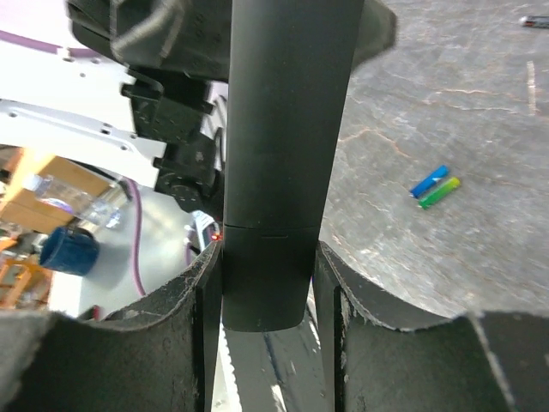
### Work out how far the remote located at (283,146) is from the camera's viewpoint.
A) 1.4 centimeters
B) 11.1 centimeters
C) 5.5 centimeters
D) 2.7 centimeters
B

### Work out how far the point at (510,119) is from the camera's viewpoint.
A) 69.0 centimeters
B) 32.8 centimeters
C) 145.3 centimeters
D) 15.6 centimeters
B

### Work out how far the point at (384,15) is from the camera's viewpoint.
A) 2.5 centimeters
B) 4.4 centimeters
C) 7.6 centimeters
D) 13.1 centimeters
D

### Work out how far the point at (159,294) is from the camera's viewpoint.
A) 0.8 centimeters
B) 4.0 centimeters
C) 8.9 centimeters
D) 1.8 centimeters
C

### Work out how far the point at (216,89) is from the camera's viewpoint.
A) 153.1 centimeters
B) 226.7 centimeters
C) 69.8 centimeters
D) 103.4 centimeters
C

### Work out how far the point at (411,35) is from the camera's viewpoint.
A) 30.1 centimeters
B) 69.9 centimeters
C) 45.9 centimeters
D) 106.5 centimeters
C

